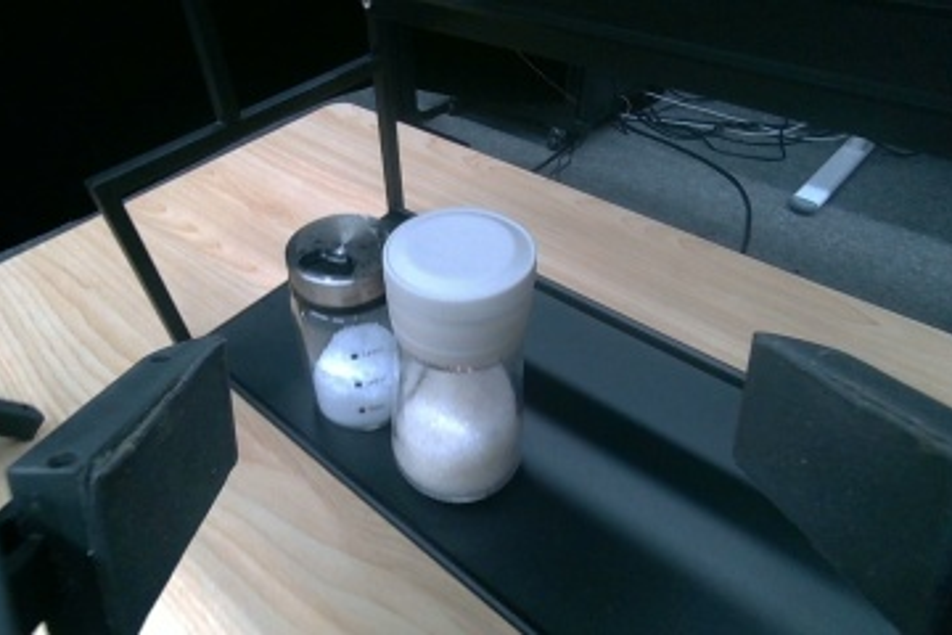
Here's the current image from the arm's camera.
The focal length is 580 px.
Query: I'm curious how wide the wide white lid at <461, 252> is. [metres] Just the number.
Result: 0.052
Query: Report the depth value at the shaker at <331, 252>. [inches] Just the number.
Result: 10.4
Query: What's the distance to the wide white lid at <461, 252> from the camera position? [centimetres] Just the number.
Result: 21.0
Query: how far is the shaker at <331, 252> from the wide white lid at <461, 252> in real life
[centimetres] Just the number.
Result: 7.9
